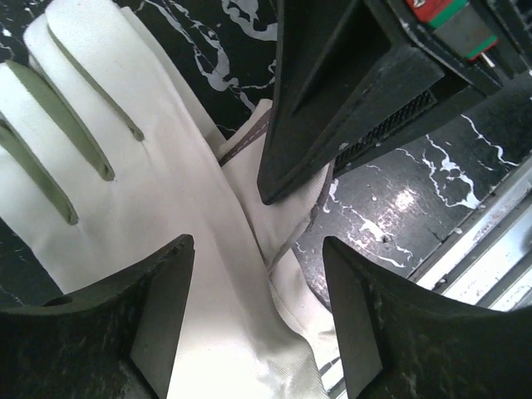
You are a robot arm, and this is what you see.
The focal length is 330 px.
The depth at the fabric at (170, 190) is nineteen centimetres.
The fabric at (170, 190) is positioned to the gripper's left.
